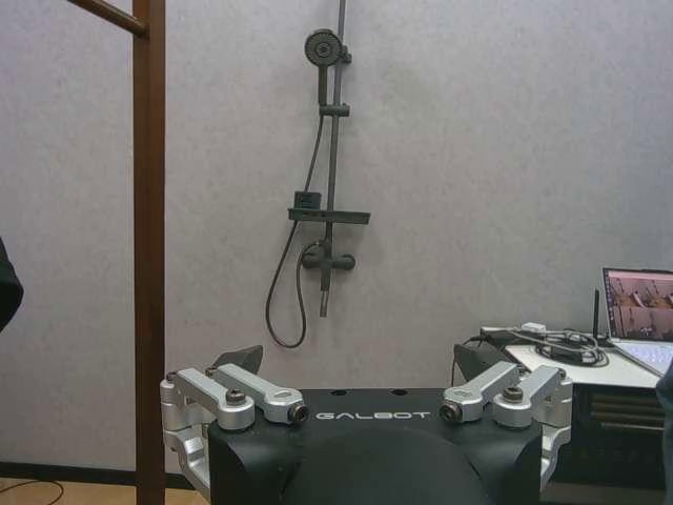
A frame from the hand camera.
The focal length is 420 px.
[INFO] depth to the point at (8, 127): 152.3 centimetres
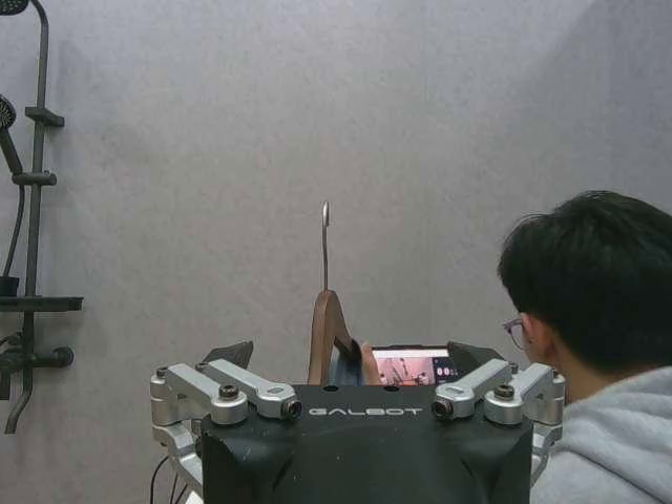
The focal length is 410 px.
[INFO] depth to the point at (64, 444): 121.4 centimetres
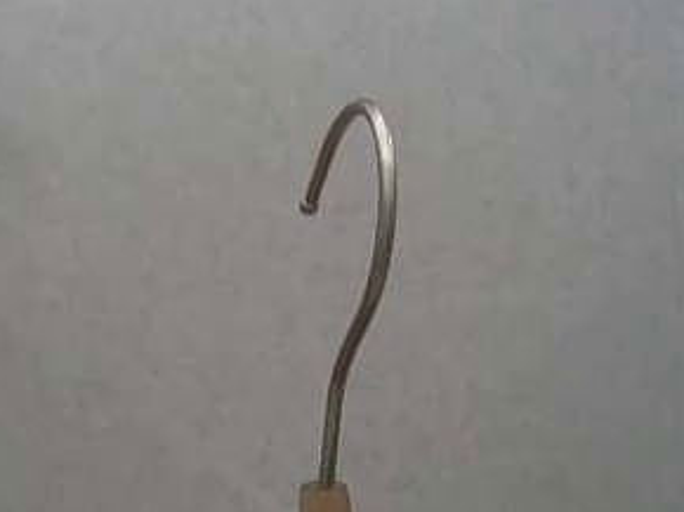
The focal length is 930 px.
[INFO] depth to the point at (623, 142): 126.8 centimetres
